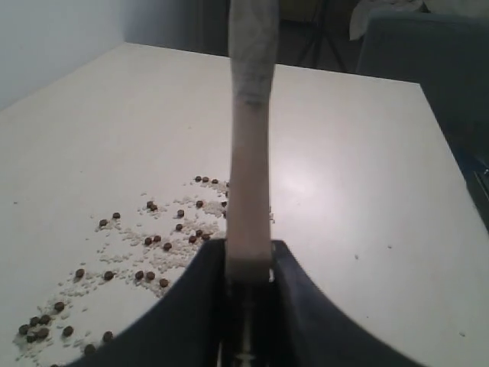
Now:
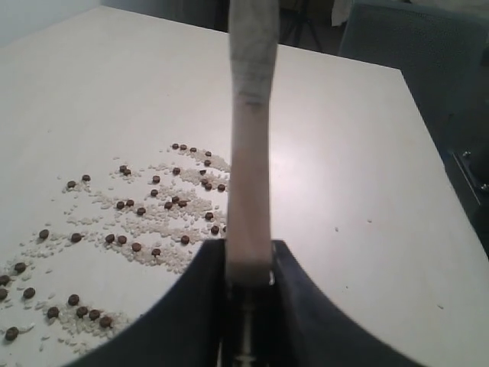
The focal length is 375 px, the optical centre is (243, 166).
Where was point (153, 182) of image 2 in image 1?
[178, 216]
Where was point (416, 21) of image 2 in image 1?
[435, 31]
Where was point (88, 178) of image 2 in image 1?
[118, 216]
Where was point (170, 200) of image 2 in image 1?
[194, 234]
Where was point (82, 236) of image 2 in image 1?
[114, 274]
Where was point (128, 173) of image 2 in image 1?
[155, 208]
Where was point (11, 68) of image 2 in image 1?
[46, 111]
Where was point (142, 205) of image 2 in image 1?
[168, 240]
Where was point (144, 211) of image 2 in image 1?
[170, 246]
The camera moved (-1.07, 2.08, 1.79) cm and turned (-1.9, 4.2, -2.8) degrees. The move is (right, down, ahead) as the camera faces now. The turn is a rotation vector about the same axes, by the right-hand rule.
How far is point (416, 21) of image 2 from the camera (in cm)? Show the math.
Same point in image 1: (435, 31)
Lens distortion: small
Without the rotation = (435, 31) rotated by (1.9, -4.2, 2.8) degrees = (410, 30)
Shift in y = 30 - 21 = 9 px, too small to triangulate
Depth ≈ 111.7 cm
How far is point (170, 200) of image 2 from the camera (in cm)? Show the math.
Same point in image 1: (194, 234)
Lens distortion: small
Without the rotation = (194, 234) rotated by (1.9, -4.2, 2.8) degrees = (163, 219)
Shift in y = 219 - 200 = 19 px
Pixels from centre = 219 - 166 = 53 px
Depth = (focal length * move down - pixels from centre * move ahead) / shift = (375 * 2.08 - 53 * 1.79) / 19 = (780 - 94.87) / 19 = 685.13 / 19 = 36.1 cm
